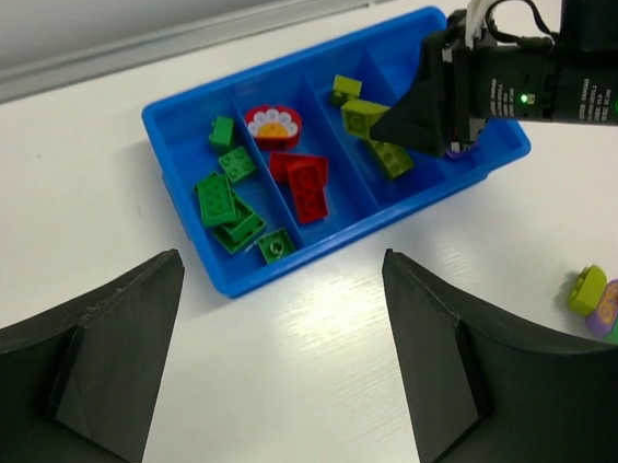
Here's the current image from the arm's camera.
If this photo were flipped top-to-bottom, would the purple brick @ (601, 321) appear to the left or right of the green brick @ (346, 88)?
right

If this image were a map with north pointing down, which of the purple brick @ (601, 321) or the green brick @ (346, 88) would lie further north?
the purple brick

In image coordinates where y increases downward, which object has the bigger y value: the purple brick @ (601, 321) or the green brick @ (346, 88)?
the purple brick

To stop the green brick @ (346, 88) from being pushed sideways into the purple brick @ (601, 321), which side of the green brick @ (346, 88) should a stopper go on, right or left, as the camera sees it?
right

